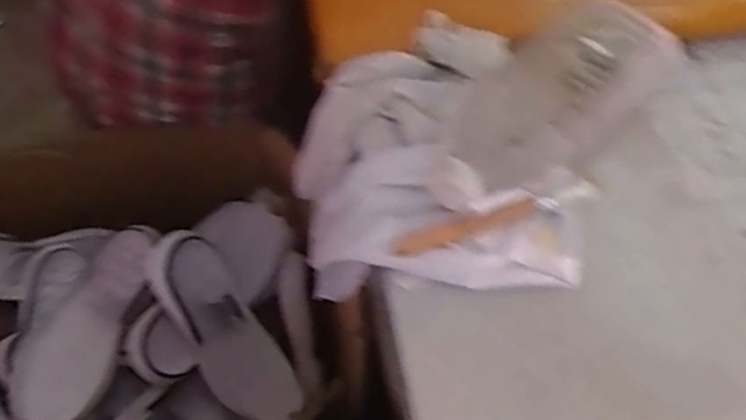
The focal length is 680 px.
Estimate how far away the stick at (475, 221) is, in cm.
51.2
